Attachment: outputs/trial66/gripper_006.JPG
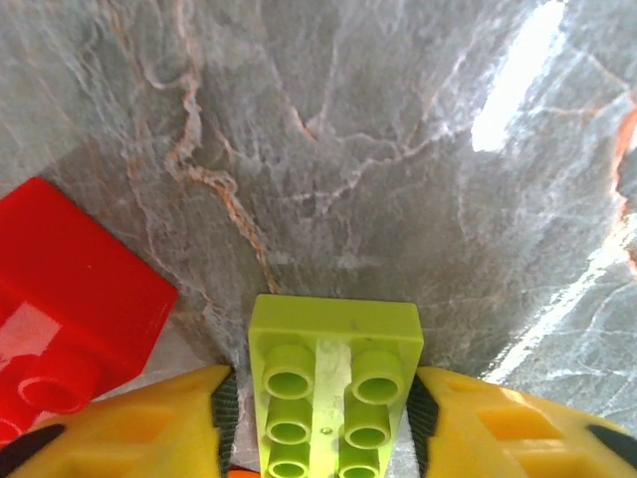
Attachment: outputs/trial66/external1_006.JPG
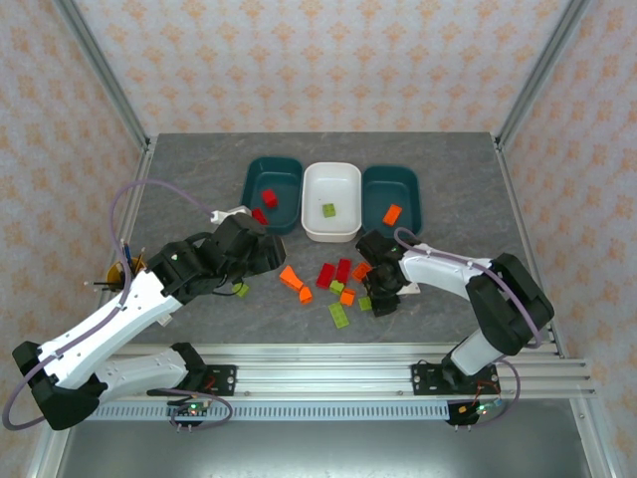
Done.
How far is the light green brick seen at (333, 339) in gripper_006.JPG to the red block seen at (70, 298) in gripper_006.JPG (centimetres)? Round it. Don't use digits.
Four centimetres
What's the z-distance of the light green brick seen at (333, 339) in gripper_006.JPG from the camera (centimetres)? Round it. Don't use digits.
Seven centimetres
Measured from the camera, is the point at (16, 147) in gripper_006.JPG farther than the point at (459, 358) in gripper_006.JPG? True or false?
False
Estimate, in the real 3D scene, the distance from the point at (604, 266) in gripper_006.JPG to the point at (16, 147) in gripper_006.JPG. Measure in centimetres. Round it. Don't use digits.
Ten centimetres
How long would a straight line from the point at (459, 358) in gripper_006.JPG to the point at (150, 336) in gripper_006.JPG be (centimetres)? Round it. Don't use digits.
Six centimetres
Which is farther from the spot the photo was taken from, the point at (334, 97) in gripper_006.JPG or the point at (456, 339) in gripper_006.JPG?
The point at (456, 339) in gripper_006.JPG
